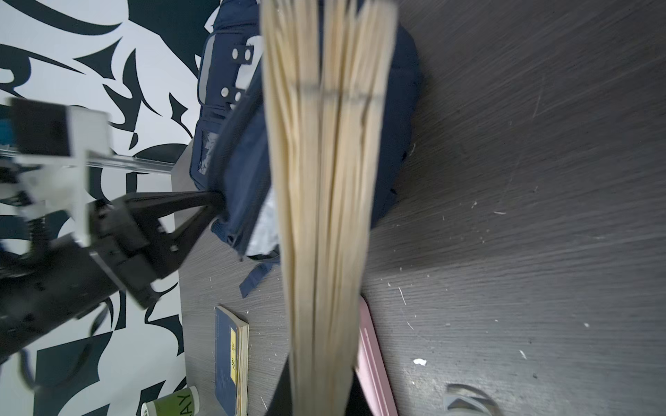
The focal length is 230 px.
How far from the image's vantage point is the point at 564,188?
0.523 feet

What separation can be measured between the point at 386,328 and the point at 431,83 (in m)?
0.237

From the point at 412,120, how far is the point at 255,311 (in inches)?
15.63

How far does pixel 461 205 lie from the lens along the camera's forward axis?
8.02 inches

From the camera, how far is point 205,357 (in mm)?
607

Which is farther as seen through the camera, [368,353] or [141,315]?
[141,315]

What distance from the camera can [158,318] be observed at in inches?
28.42

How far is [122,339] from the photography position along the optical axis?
659 mm

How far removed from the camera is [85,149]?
6.07 inches

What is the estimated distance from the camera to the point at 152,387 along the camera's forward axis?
2.216ft

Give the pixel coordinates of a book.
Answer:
(324, 179)

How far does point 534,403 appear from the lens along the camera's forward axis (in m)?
0.168

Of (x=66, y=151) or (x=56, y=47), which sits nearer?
(x=66, y=151)

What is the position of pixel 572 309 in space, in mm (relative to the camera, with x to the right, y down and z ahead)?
(167, 62, 156)

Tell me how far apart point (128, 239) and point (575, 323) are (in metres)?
0.315

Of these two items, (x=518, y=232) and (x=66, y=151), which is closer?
(x=66, y=151)

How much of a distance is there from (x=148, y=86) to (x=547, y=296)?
2.493 ft

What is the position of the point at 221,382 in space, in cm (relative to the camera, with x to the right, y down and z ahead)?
(-22.5, 35.4, 51.0)
